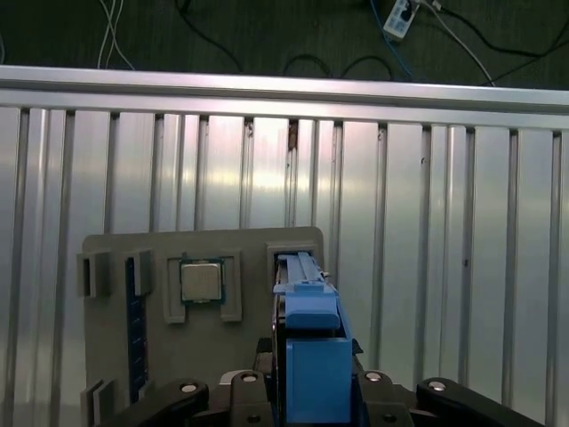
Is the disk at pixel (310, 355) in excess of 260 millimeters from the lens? no
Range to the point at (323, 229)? Somewhere near 31.3 centimeters.
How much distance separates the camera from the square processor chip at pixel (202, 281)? It's roughly 28.8 centimeters from the lens.
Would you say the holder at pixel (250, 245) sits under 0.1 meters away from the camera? no
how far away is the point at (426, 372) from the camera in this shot Looks like 31.0 centimeters.
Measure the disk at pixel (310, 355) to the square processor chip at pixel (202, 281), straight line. The distance is about 18.9 centimeters.
